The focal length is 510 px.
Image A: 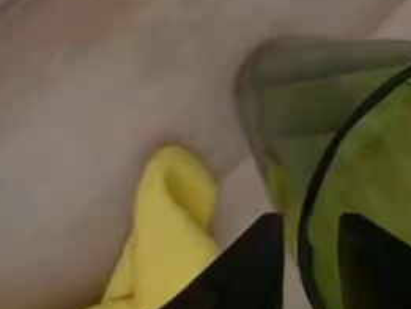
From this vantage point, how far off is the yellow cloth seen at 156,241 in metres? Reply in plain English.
0.260 metres from the camera.
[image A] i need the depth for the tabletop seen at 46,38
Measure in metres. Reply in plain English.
0.251 metres or so.
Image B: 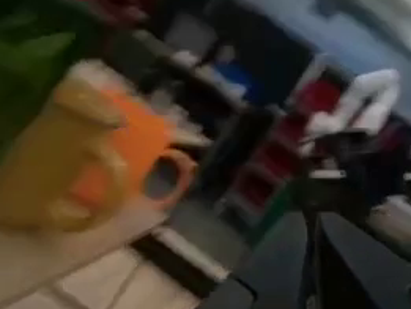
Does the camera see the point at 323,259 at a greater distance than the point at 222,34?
Nope
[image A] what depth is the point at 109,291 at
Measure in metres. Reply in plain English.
Close to 0.291 metres.
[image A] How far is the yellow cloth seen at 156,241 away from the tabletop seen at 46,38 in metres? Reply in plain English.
approx 0.111 metres
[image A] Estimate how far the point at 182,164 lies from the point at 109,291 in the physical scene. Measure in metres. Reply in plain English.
My estimate is 0.086 metres.
